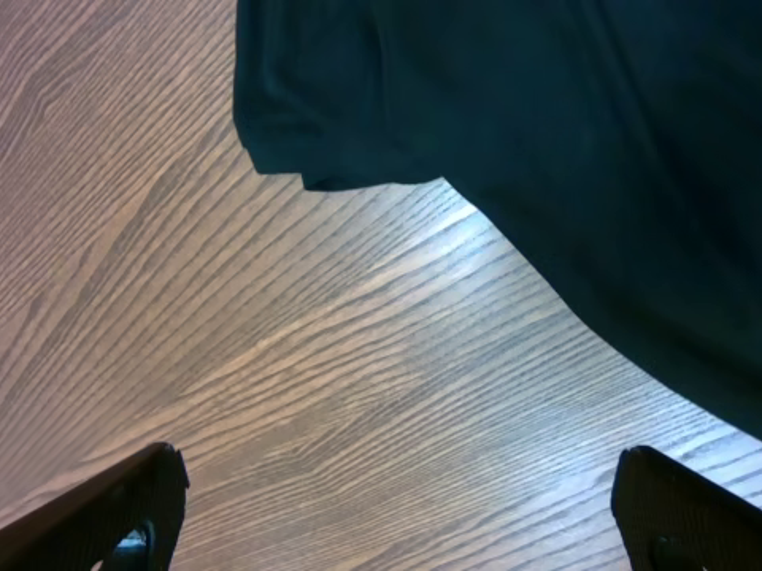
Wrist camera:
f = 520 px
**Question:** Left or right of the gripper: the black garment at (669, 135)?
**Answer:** Right

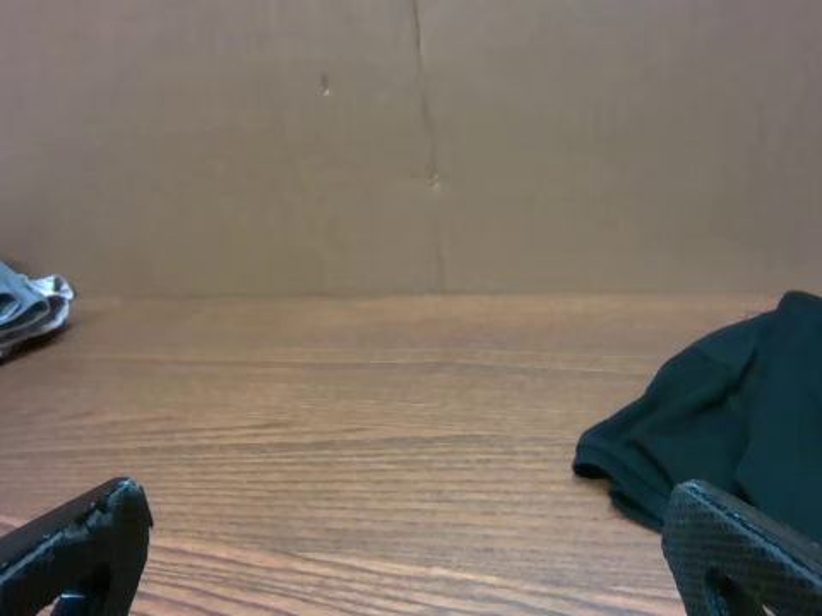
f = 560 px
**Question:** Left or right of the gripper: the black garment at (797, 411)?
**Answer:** Right

